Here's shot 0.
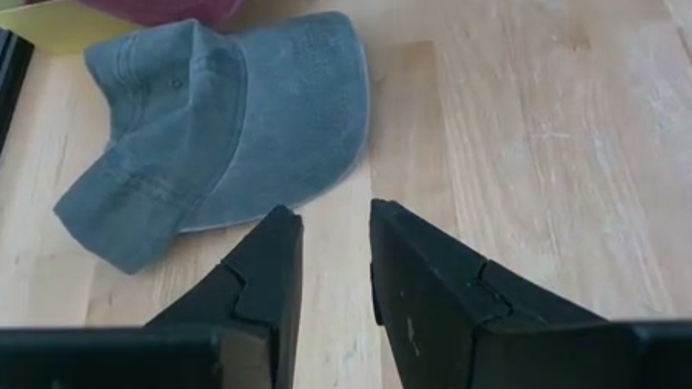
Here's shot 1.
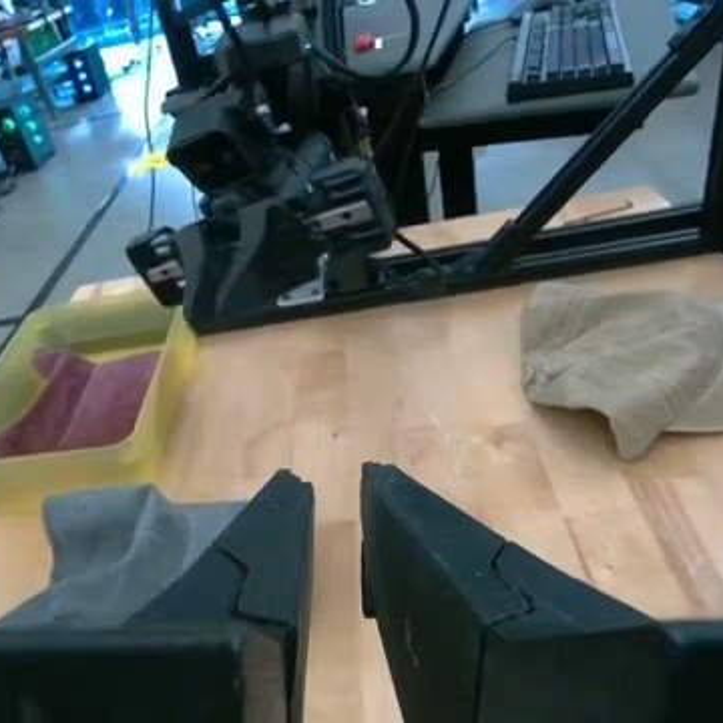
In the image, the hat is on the right.
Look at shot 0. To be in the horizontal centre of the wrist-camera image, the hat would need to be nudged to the right.
